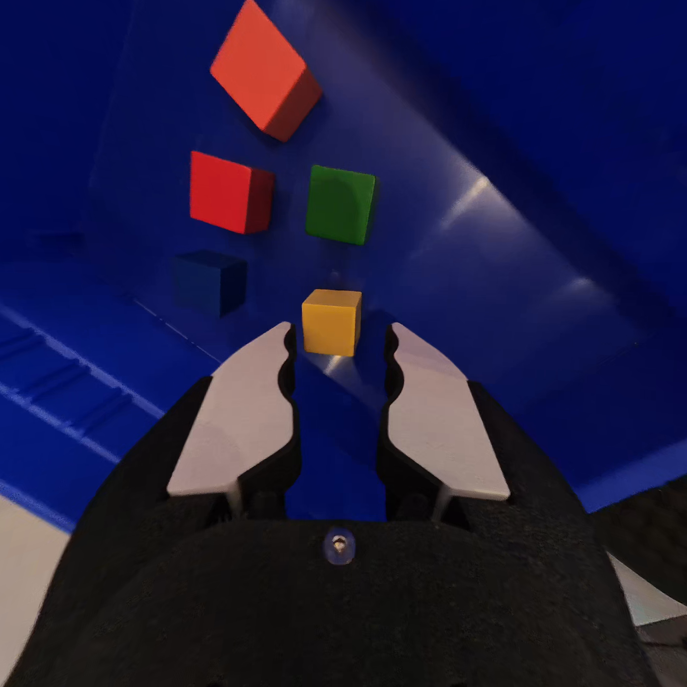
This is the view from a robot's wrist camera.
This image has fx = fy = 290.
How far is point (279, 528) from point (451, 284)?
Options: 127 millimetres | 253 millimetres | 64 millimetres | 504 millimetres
127 millimetres
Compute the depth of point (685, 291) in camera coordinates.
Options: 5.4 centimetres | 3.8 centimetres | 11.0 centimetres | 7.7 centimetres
11.0 centimetres
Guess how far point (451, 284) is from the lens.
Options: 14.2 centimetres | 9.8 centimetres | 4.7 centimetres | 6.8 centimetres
14.2 centimetres
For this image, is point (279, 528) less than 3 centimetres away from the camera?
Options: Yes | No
No
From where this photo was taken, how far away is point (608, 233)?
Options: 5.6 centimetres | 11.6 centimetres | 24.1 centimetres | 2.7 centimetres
11.6 centimetres
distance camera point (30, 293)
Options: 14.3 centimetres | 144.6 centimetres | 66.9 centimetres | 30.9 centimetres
14.3 centimetres
